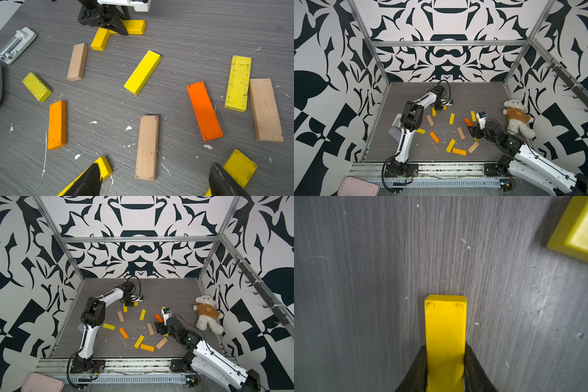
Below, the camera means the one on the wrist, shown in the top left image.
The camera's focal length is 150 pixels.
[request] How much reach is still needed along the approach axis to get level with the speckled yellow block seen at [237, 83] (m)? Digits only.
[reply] 0.156
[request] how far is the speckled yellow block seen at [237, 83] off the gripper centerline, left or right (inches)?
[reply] 5.0 to the right
